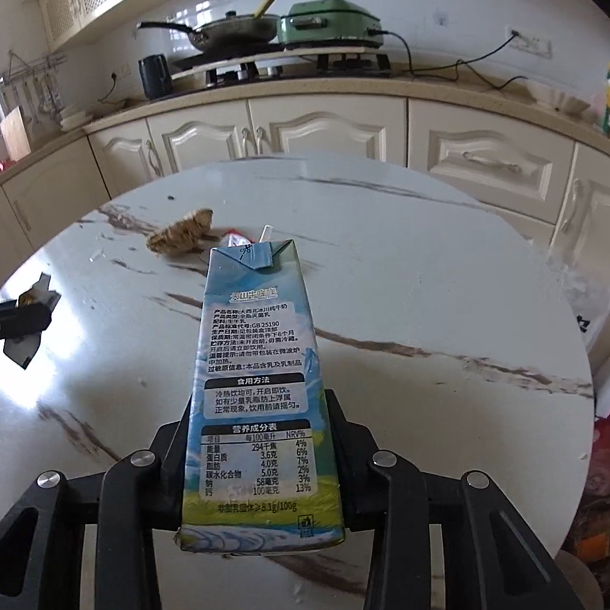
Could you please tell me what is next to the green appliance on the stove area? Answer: A dark frying pan is next to the green appliance.
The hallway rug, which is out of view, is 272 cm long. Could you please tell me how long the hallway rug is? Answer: 272 cm
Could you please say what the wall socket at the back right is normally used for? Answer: It is normally used to supply electricity to plugged-in appliances.
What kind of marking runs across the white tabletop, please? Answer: Brown marble-like veins
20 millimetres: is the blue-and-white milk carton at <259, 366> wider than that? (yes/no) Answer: yes
